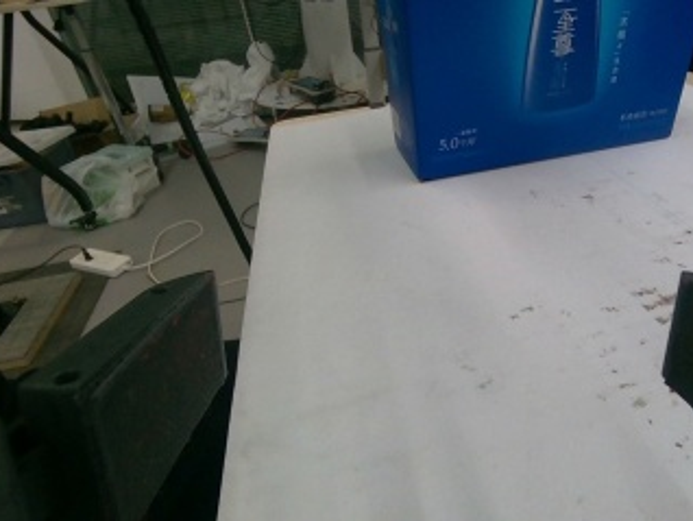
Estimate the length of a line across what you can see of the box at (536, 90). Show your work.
True size ~ 25.5 cm
Edge pixels: (391, 90), (681, 90)
Size in the image = 681 - 391 = 290 px
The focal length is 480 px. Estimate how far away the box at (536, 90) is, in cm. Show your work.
Distance from the camera = focal length * true size / size in the image = 480 * 25.5 / 290 = 42.2 cm
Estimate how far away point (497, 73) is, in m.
0.38
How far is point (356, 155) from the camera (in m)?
0.48
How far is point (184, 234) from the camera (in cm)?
181.5
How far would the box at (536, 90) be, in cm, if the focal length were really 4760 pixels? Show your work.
Distance from the camera = focal length * true size / size in the image = 4760 * 25.5 / 290 = 418.6 cm
